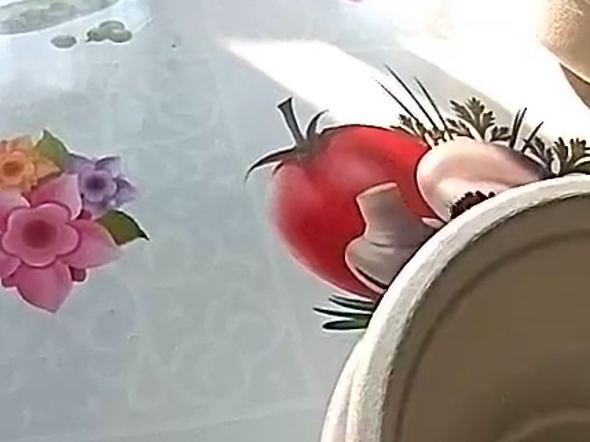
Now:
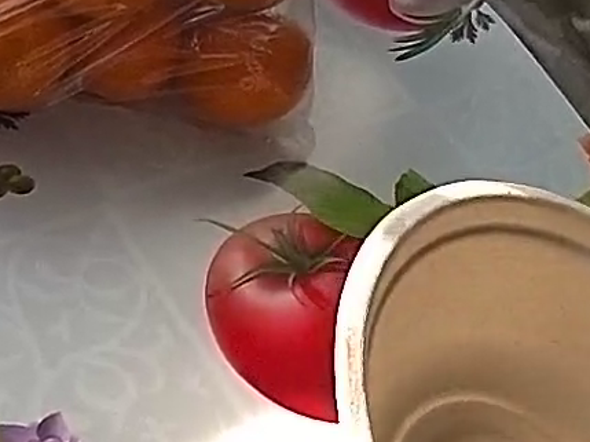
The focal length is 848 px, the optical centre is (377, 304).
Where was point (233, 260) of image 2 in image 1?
out of view
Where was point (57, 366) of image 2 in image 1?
out of view
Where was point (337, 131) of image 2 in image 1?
out of view
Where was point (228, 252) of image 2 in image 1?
out of view
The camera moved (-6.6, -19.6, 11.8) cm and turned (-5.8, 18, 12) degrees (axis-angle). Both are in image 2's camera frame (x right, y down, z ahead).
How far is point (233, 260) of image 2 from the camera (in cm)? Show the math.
In image 1: out of view, so can't triangulate
Depth ≈ 22.5 cm
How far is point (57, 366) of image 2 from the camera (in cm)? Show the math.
In image 1: out of view, so can't triangulate
Depth ≈ 18.5 cm
